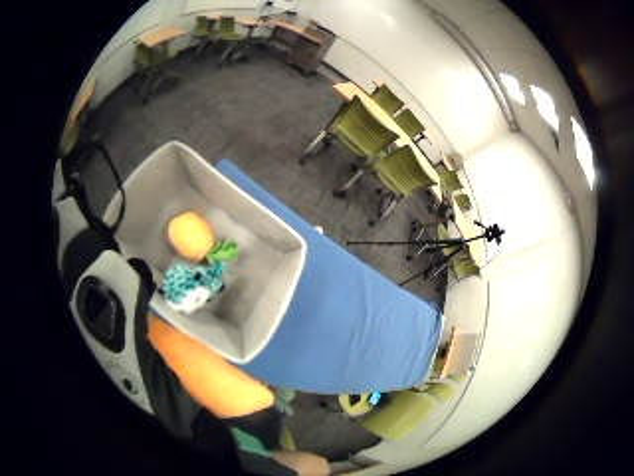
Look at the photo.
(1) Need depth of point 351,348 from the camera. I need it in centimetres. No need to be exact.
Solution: Around 38 cm.
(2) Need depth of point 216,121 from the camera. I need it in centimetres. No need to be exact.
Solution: Around 114 cm.
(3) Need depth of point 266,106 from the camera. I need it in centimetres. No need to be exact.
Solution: Around 154 cm.
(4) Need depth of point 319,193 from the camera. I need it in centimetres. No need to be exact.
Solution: Around 144 cm.
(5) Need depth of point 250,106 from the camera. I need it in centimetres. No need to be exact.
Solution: Around 142 cm.
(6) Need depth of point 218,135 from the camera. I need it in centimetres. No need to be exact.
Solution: Around 110 cm.
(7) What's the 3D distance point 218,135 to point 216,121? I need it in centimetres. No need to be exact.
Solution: I'd say 26 cm.
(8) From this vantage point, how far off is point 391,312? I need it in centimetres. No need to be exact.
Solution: About 49 cm.
